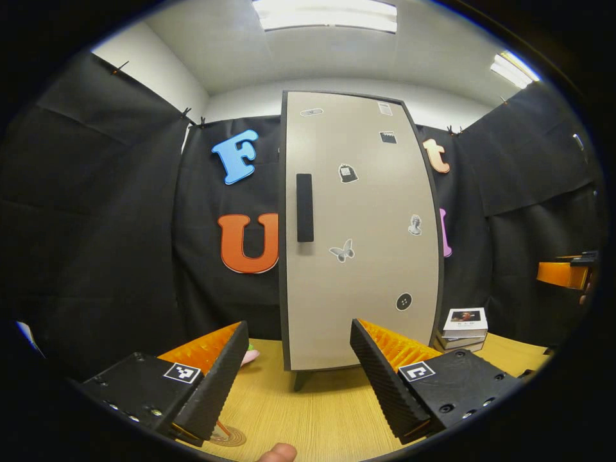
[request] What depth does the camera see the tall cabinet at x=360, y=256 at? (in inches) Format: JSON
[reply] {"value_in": 16}
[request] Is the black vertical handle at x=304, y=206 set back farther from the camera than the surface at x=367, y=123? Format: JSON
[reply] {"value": false}
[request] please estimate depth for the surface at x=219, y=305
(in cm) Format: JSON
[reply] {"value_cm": 78}
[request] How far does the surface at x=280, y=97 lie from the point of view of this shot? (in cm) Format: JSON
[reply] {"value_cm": 133}
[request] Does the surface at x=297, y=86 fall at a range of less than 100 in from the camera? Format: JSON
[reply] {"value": true}
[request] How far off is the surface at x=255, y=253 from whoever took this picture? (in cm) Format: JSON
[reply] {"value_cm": 81}
